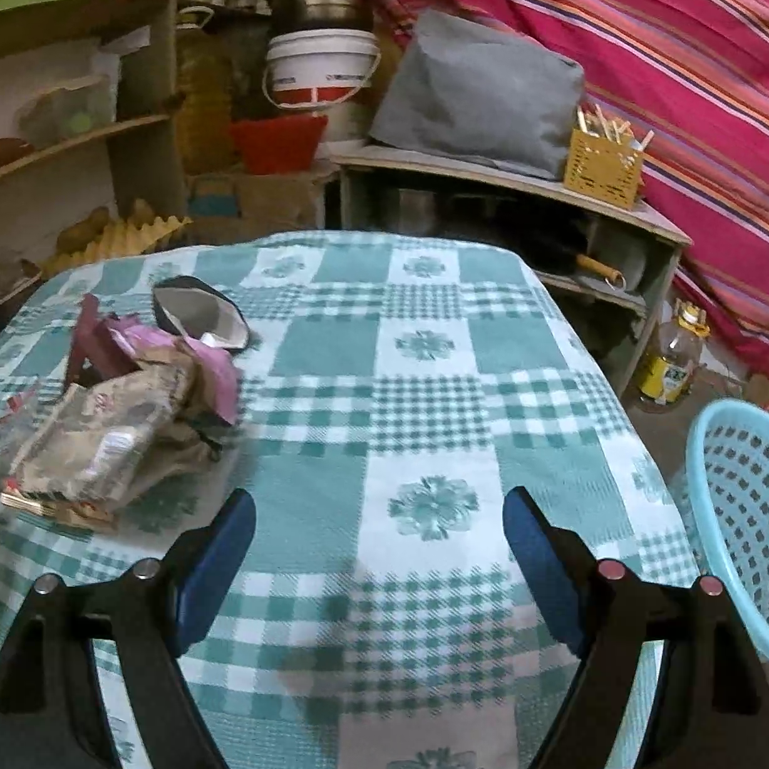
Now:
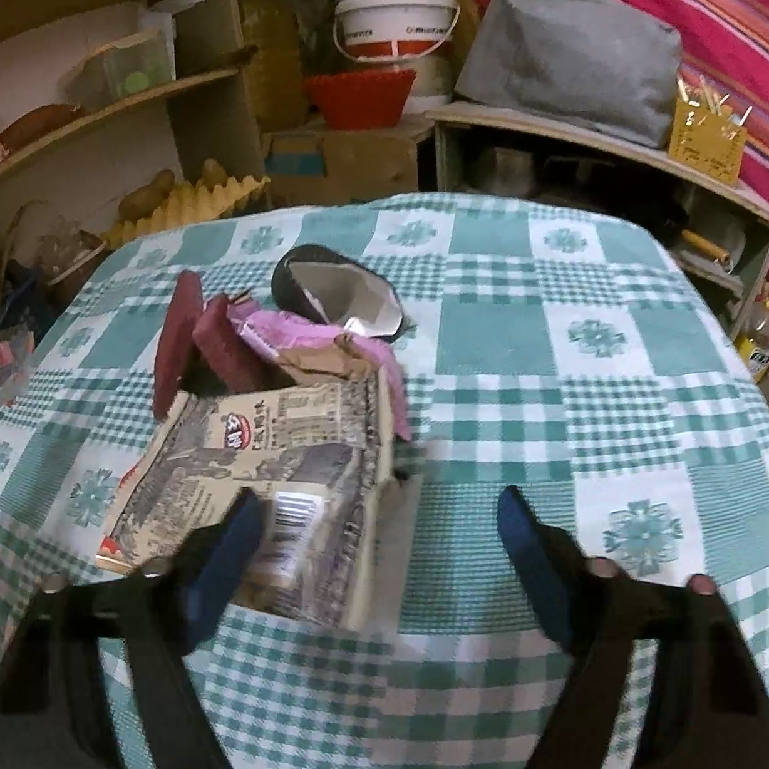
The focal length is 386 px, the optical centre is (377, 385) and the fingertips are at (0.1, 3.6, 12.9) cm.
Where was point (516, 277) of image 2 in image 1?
[363, 299]
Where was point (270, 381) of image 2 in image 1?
[129, 372]
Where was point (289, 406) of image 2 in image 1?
[129, 384]
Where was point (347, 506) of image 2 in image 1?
[142, 440]
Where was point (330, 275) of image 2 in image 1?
[194, 300]
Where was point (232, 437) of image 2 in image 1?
[98, 409]
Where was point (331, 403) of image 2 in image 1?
[152, 378]
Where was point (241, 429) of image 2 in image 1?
[104, 404]
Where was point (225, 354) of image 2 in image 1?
[100, 353]
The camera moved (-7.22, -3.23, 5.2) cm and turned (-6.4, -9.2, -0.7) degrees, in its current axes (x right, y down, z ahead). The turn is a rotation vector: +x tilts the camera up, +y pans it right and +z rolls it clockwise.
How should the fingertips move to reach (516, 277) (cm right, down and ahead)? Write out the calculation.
In image 1: (363, 299)
Lens distortion: too large to triangulate
Depth by eye ~ 30.6 cm
Right of the camera ~ 11.9 cm
Down from the camera ~ -9.3 cm
Offset = (right, down, depth) - fingertips = (11.9, -9.3, 30.6) - (0.1, 3.6, 12.9) = (11.8, -12.9, 17.7) cm
Between the fingers? no
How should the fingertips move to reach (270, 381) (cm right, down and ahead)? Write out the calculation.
In image 1: (129, 372)
Lens distortion: too large to triangulate
Depth by eye ~ 17.7 cm
Right of the camera = (x - centre x) * depth / focal length = (270 - 377) * 17.7 / 386 = -4.9 cm
Down from the camera = (y - centre y) * depth / focal length = (381 - 385) * 17.7 / 386 = -0.2 cm
Offset = (right, down, depth) - fingertips = (-4.9, -0.2, 17.7) - (0.1, 3.6, 12.9) = (-5.0, -3.8, 4.8) cm
Between the fingers? no
